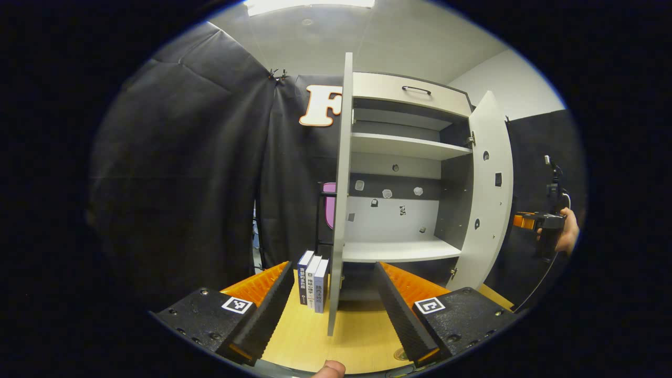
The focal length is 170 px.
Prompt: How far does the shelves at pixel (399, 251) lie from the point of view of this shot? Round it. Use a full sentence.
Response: The camera is separated from the shelves at pixel (399, 251) by 22 in.

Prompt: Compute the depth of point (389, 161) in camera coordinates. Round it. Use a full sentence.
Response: The distance between the lens and point (389, 161) is 29 in.

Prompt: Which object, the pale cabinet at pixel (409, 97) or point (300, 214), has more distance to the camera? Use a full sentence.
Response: Of the pale cabinet at pixel (409, 97) and point (300, 214), the more distant from the viewpoint is point (300, 214).

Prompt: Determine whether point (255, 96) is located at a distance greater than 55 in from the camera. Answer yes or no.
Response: No.

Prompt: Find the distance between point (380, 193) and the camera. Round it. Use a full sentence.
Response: Relative to the camera, point (380, 193) sits at a depth of 29 in.

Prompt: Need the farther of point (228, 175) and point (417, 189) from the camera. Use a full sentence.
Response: Comparing how far point (228, 175) and point (417, 189) are from the camera, the farther is point (417, 189).

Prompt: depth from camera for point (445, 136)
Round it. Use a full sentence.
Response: The distance between the lens and point (445, 136) is 25 in.

